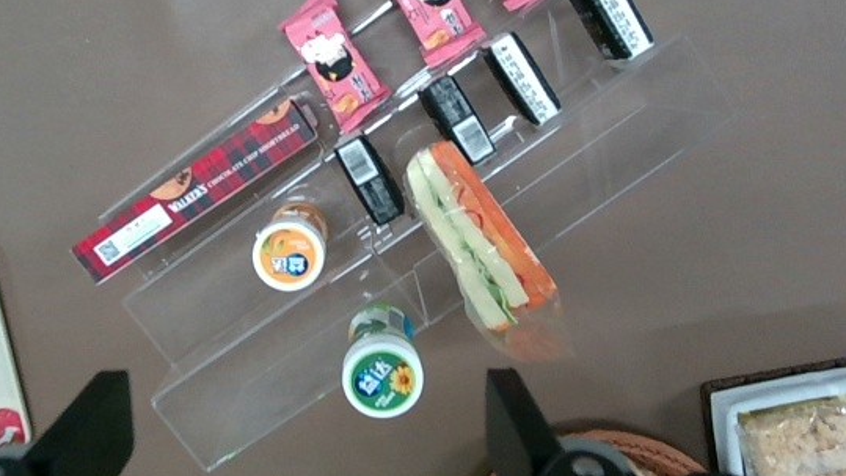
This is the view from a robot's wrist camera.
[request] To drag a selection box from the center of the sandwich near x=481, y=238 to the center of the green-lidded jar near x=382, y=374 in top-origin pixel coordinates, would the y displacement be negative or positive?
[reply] positive
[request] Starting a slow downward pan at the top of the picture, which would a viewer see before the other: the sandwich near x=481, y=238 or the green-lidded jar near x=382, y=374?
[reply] the sandwich
